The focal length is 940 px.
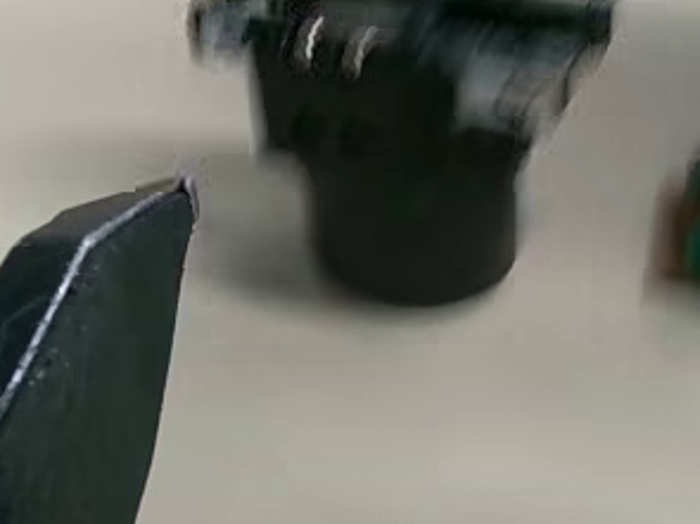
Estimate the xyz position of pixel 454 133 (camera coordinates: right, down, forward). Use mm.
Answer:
(19, -23, 166)

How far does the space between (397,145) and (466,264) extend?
3.7cm

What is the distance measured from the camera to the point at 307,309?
20.4 cm

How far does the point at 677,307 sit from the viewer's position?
0.19 m

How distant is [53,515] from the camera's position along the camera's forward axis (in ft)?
0.23

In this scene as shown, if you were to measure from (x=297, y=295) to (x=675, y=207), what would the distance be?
90 millimetres

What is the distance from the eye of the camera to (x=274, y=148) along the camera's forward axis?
0.18 meters

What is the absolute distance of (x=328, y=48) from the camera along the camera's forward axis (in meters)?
0.16

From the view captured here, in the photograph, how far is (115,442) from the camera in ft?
0.27

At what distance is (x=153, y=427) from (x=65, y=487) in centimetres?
2.0

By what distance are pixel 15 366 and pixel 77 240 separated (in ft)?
0.05

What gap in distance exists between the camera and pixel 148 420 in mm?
92

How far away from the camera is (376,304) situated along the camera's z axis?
0.663ft

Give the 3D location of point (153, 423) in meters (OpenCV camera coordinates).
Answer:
(-0.018, 0.015, 0.093)

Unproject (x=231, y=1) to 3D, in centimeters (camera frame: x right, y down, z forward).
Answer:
(-2.3, -5.0, 17.7)

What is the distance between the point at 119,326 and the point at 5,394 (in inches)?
0.70

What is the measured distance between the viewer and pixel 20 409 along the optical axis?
0.07 meters

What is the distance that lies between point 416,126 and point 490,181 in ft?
0.07
